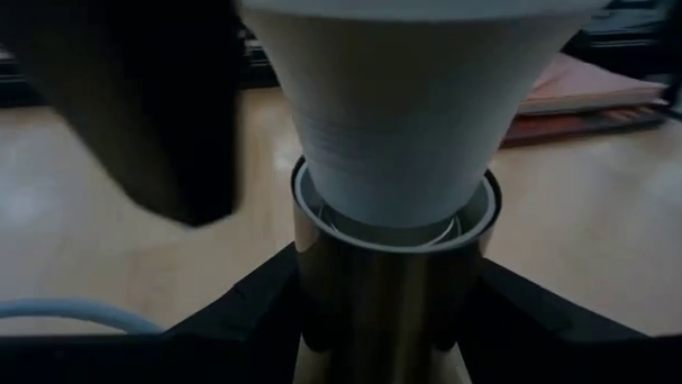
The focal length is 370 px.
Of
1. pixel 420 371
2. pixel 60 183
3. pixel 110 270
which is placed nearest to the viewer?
pixel 420 371

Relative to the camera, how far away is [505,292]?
0.07 meters

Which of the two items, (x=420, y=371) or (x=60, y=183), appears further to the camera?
(x=60, y=183)

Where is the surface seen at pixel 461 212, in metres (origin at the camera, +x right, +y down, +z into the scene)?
(0.024, 0.004, 0.071)

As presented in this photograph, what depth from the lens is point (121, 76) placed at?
0.03 meters

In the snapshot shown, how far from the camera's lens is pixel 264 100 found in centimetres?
30.5

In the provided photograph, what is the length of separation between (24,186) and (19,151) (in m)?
0.05

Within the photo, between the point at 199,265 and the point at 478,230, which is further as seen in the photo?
the point at 199,265

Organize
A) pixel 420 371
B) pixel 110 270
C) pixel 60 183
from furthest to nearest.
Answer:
pixel 60 183 → pixel 110 270 → pixel 420 371

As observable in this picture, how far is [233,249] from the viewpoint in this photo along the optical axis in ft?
0.54

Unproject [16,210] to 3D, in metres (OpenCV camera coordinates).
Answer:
(-0.165, 0.009, 0.184)

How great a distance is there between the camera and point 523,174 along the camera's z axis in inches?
8.52

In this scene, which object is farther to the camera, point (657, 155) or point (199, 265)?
point (657, 155)

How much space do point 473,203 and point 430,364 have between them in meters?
0.04

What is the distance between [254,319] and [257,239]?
0.366 feet

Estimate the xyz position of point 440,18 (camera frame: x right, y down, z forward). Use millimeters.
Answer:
(11, -18, 38)

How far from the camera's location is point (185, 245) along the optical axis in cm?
16.6

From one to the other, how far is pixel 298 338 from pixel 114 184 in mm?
169

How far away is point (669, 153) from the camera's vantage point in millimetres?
239

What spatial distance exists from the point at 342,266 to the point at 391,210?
0.01 meters

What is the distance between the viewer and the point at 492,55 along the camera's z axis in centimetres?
4.3

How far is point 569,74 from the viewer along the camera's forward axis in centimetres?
30.4

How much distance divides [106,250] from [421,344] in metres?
0.15
